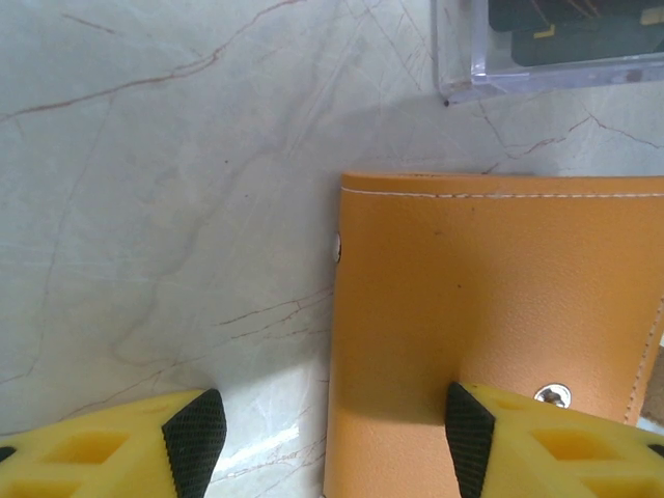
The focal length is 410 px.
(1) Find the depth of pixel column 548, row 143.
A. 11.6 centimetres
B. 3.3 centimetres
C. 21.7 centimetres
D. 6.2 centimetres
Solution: A.
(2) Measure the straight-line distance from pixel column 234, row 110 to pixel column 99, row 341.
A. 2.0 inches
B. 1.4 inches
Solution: A.
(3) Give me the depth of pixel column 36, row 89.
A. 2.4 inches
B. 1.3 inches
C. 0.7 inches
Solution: A.
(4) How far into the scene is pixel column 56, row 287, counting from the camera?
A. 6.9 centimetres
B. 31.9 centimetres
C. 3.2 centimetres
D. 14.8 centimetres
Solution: A.
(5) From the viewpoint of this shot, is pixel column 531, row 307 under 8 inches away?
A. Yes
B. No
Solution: A.
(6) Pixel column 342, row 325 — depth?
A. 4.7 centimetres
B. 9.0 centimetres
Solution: B.
